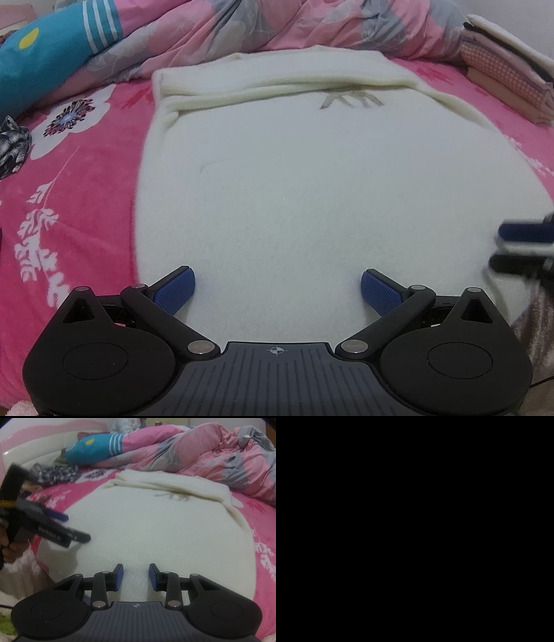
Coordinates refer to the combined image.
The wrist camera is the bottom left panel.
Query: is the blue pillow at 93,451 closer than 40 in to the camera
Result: Yep
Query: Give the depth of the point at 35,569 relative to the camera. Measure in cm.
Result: About 26.4 cm
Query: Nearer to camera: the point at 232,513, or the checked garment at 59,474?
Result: The point at 232,513
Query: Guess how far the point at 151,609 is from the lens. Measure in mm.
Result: About 55 mm
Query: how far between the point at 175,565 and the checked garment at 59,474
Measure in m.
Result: About 0.776 m
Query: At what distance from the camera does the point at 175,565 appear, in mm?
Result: About 169 mm
